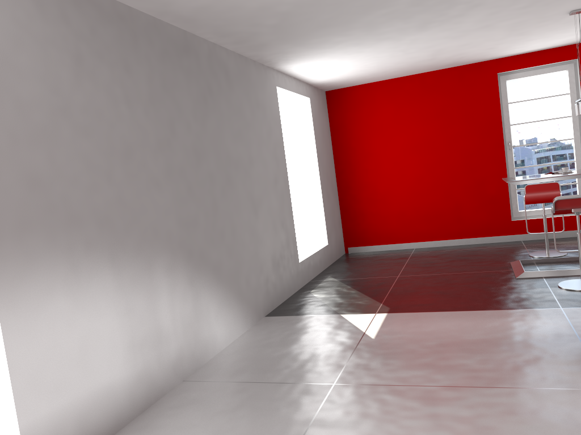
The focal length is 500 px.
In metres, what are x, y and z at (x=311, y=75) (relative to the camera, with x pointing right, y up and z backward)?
(0.27, 1.84, -6.49)

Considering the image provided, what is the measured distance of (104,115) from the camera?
9.96ft

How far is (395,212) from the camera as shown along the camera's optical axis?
7.77 metres

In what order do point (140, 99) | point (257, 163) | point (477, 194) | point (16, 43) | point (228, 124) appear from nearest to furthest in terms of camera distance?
1. point (16, 43)
2. point (140, 99)
3. point (228, 124)
4. point (257, 163)
5. point (477, 194)

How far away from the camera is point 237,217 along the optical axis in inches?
181

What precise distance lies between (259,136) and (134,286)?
256cm

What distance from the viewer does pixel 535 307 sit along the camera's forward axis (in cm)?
415

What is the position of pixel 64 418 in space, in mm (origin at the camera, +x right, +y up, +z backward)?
(-1141, -1017, -2545)

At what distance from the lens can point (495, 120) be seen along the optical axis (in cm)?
715

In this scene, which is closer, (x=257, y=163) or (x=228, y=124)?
(x=228, y=124)

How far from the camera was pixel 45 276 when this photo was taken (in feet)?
8.26

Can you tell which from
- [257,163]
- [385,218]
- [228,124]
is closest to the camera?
[228,124]

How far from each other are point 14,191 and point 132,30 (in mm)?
1528

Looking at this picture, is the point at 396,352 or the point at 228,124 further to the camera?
the point at 228,124

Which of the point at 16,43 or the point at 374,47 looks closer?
the point at 16,43

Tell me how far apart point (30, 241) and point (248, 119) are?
9.63 feet

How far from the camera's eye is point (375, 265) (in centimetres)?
681

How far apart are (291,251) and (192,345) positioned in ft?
7.57

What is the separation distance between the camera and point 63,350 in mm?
2579

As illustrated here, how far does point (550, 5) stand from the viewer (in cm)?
469

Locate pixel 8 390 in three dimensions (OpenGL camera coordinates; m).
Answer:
(-1.28, -0.79, -2.29)

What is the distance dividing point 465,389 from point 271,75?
13.4 feet

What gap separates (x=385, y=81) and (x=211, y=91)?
399 centimetres
